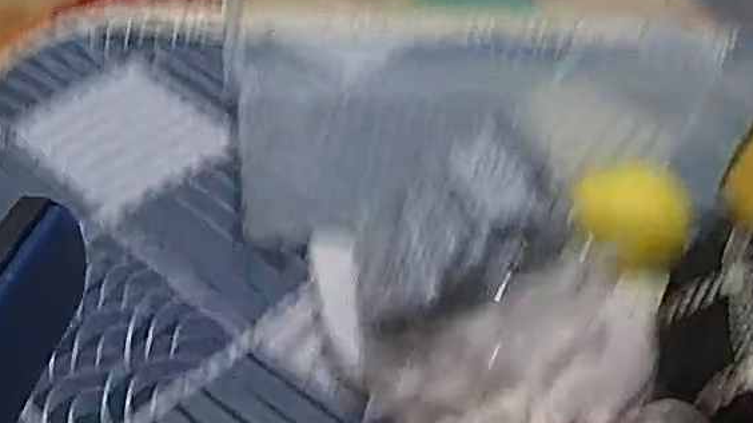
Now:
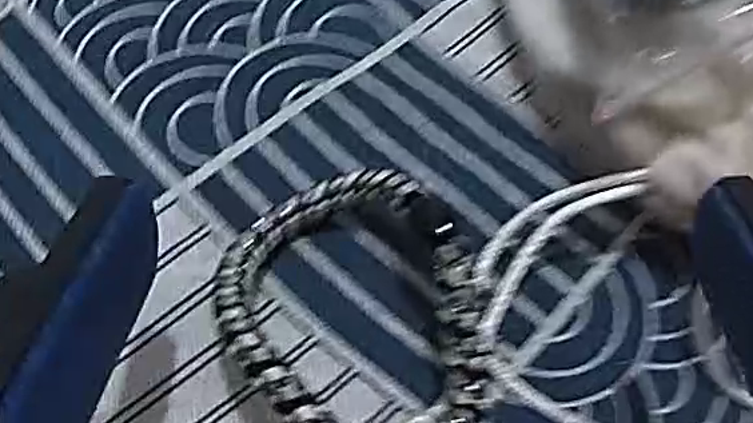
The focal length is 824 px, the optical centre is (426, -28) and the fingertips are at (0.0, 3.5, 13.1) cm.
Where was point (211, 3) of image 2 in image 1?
[93, 333]
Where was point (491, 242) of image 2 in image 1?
out of view
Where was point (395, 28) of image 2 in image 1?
[235, 337]
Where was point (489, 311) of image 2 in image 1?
out of view
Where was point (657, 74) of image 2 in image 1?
[422, 373]
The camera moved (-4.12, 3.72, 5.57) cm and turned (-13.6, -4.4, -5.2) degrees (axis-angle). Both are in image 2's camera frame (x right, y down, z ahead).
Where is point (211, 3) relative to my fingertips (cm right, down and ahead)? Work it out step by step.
Match in image 1: (93, 333)
Lens distortion: too large to triangulate
Depth ≈ 20.2 cm
Right of the camera = (x - centre x) * depth / focal length = (211 - 426) * 20.2 / 824 = -5.3 cm
Down from the camera = (y - centre y) * depth / focal length = (3 - (-28)) * 20.2 / 824 = 0.8 cm
Offset = (right, down, depth) - fingertips = (-5.3, 0.8, 20.2) - (0.0, 3.5, 13.1) = (-5.3, -2.7, 7.1) cm
If I closed now, would that point be between the fingertips? no
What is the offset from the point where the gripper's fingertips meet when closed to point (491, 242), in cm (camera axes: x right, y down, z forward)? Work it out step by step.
Match in image 1: out of view, so can't triangulate
Depth ≈ 15.6 cm
Right of the camera ≈ 1.3 cm
Down from the camera ≈ 5.3 cm
Offset = (right, down, depth) - fingertips = (1.3, 5.3, 15.6) - (0.0, 3.5, 13.1) = (1.3, 1.8, 2.5) cm
If I closed now, would that point be between the fingertips? no
